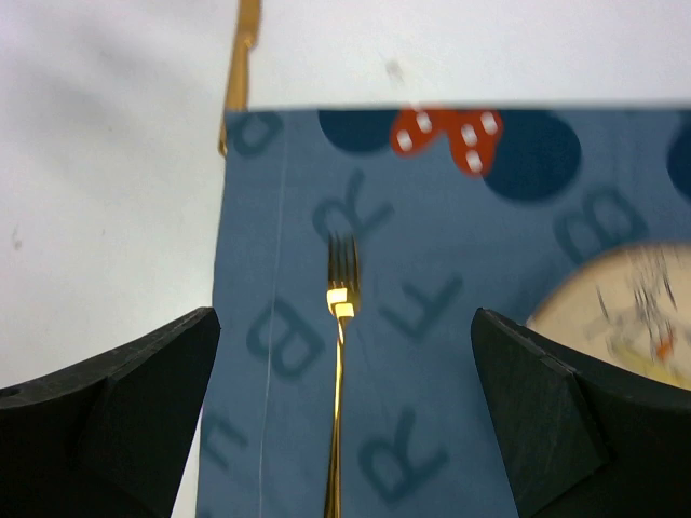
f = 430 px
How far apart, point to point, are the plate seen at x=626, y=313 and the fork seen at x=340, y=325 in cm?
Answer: about 18.8 centimeters
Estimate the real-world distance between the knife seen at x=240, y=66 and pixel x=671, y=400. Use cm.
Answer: about 36.8 centimeters
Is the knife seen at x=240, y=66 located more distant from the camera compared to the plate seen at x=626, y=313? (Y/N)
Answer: Y
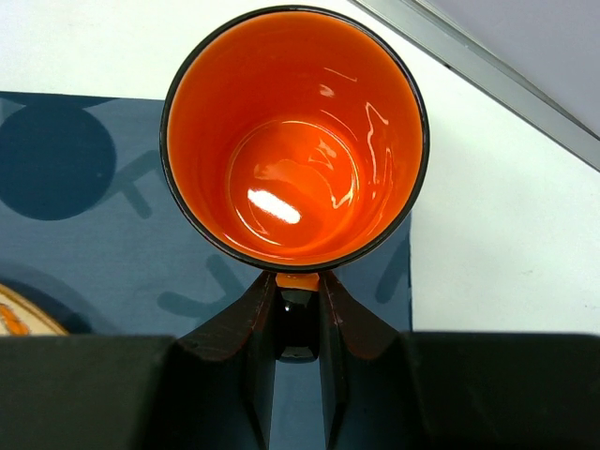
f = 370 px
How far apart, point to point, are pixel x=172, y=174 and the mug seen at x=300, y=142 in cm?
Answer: about 6.2 centimeters
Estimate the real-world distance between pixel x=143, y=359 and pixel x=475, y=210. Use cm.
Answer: about 26.4 centimeters
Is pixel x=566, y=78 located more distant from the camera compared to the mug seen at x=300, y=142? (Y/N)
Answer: Y
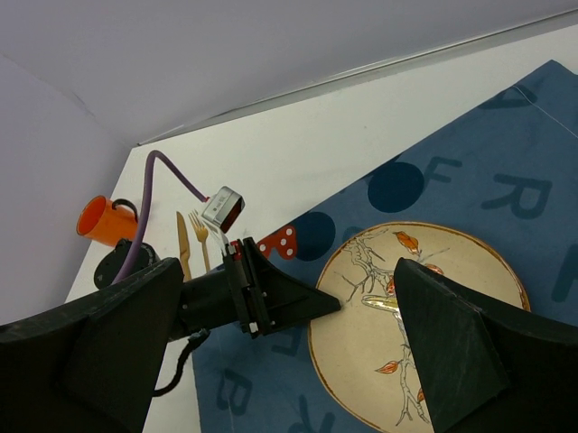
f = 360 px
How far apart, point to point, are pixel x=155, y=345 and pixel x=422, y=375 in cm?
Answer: about 9.0 centimeters
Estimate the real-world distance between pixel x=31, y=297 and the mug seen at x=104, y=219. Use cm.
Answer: about 27.3 centimeters
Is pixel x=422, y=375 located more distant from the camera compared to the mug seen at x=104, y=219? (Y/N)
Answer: N
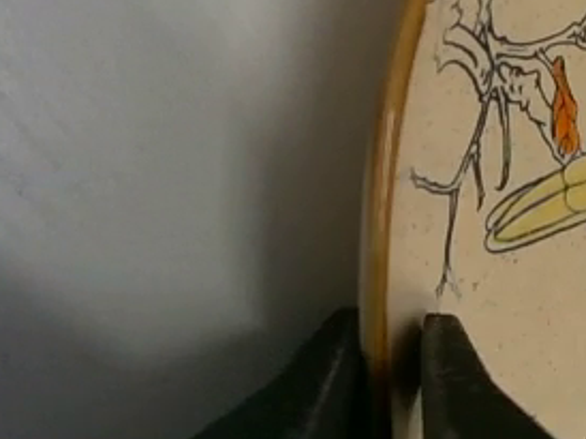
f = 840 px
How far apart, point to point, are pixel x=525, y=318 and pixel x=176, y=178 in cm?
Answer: about 8.3 centimeters
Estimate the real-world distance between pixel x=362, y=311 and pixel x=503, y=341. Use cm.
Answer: about 4.8 centimeters
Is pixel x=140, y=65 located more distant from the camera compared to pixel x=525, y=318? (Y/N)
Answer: N
